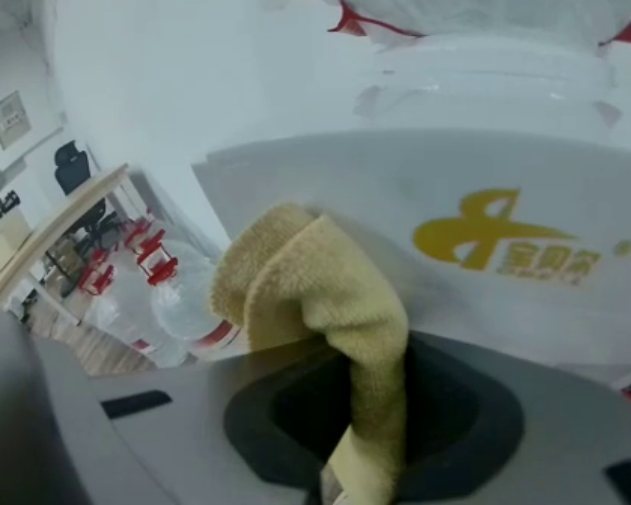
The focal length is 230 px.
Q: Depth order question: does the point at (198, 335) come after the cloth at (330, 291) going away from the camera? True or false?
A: true
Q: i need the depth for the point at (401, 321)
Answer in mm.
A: I'd estimate 87 mm.
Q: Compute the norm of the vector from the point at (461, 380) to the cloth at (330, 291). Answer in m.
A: It comes to 0.055 m.
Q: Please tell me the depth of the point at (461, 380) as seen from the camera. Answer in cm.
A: Maybe 5.7 cm.
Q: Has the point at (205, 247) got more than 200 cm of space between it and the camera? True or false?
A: false
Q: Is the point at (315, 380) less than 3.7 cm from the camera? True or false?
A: false
